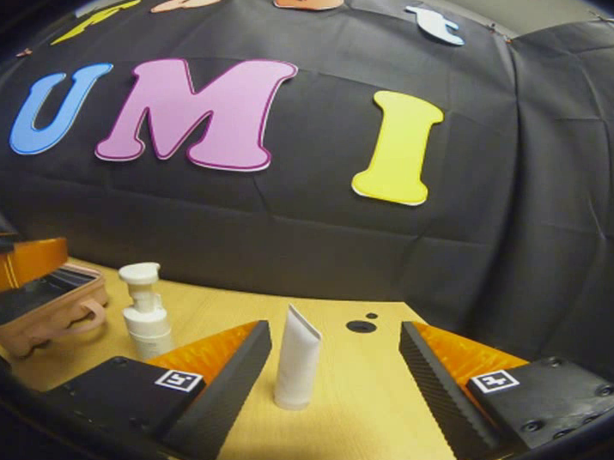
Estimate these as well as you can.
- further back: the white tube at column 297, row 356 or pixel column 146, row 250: pixel column 146, row 250
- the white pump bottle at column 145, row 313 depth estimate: 0.220 m
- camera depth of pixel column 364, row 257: 0.589 m
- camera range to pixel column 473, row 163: 0.583 m
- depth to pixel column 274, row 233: 0.548 m
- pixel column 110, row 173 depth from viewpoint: 0.454 m
